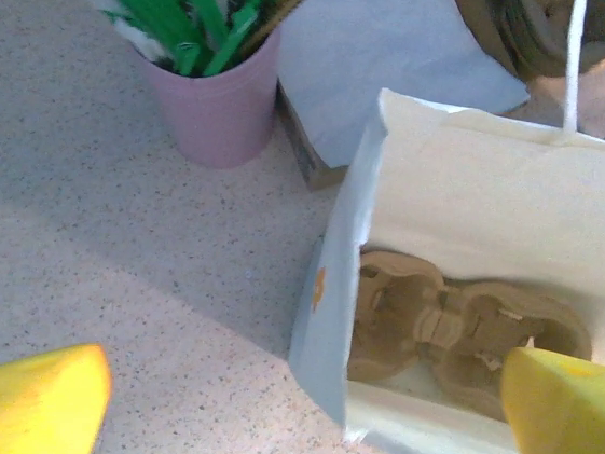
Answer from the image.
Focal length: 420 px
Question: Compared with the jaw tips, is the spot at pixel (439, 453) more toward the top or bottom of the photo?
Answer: bottom

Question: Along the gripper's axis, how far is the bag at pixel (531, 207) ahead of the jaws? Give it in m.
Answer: 0.120 meters

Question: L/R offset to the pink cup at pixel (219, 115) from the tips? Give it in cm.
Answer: left: 6.1 centimeters

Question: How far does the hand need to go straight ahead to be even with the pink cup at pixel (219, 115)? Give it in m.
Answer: 0.227 meters

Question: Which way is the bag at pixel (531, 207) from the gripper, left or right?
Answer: right

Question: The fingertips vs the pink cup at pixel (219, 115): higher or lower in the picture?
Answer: lower

